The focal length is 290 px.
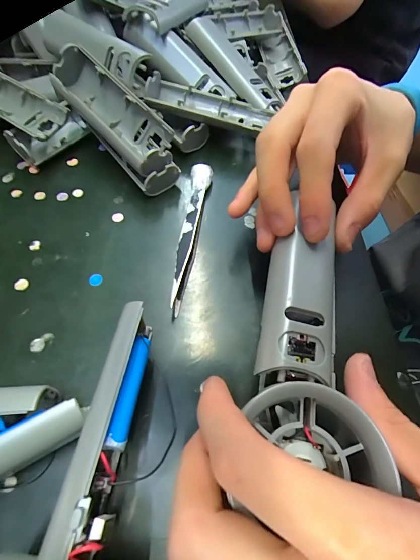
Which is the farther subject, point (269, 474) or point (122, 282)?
point (122, 282)

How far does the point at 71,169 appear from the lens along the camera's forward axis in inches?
9.40

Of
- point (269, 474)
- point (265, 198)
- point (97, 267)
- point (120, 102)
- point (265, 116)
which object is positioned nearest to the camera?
point (269, 474)

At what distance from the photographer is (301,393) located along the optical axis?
114 mm

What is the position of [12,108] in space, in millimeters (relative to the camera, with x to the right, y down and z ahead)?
(-159, -139, 236)

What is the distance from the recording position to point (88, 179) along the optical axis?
0.768 ft

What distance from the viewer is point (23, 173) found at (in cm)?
23.4

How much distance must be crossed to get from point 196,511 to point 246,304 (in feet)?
0.386

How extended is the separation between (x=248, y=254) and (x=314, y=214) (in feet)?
0.236

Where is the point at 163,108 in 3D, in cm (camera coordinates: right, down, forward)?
(-3.7, -13.8, 23.6)

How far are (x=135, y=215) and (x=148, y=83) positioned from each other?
108mm

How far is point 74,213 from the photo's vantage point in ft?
0.718

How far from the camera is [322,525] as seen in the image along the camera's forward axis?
0.072 meters

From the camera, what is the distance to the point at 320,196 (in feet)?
0.460

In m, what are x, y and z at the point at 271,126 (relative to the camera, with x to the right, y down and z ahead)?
(0.032, -0.080, 0.154)

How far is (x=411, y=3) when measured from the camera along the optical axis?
0.547 meters

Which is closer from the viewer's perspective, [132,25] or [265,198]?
[265,198]

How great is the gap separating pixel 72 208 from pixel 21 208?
0.037 meters

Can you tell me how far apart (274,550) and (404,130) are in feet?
0.686

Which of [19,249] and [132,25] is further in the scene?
[132,25]

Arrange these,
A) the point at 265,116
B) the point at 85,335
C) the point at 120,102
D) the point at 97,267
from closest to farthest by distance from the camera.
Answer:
1. the point at 85,335
2. the point at 97,267
3. the point at 120,102
4. the point at 265,116

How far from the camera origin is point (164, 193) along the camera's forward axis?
0.747 ft

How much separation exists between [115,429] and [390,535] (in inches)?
4.00
